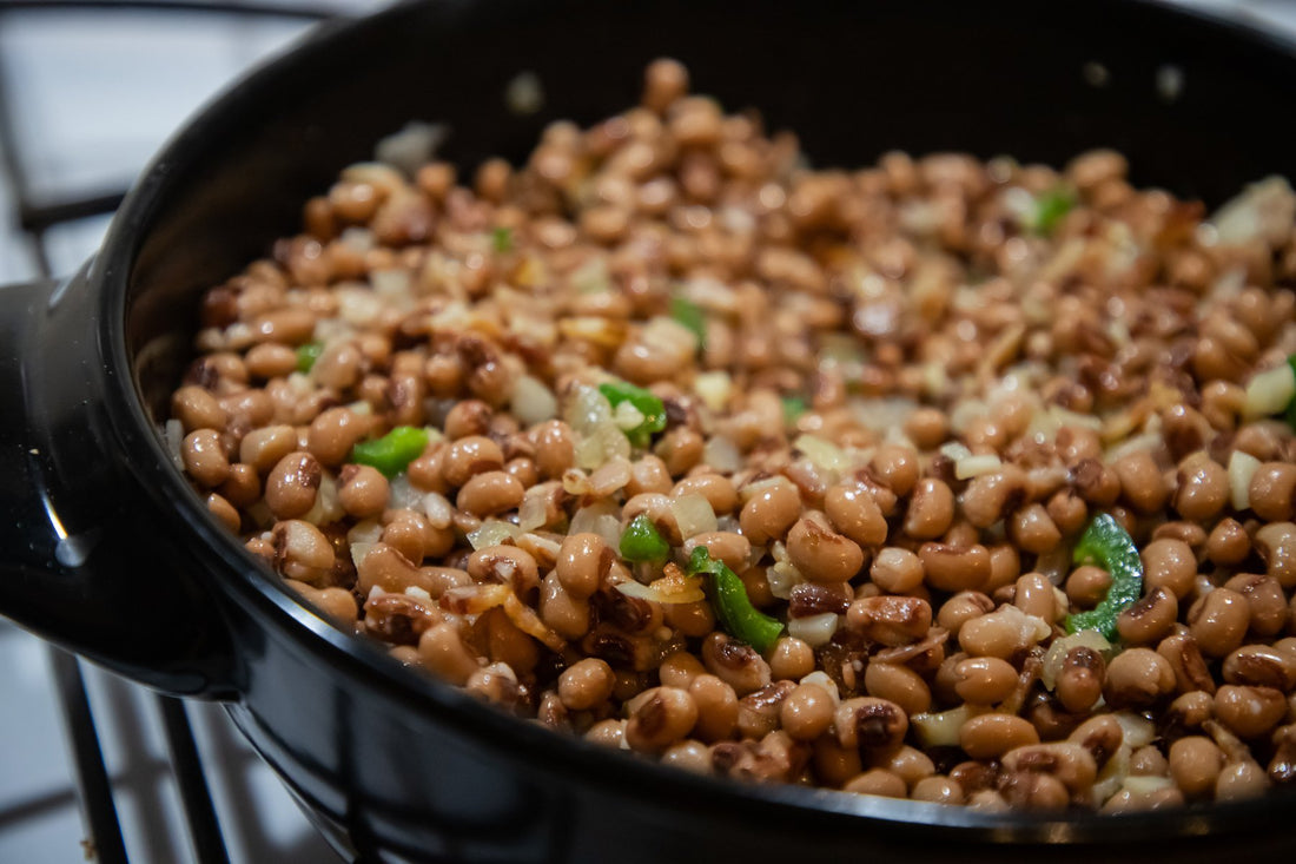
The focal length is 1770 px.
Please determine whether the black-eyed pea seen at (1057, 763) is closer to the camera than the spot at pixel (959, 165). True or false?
true
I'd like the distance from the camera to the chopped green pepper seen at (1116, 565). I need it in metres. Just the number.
0.279
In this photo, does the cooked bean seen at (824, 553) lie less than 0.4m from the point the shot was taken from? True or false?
true
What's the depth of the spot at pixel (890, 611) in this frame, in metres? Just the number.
0.263
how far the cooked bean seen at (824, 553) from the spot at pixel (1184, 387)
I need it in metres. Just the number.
0.080
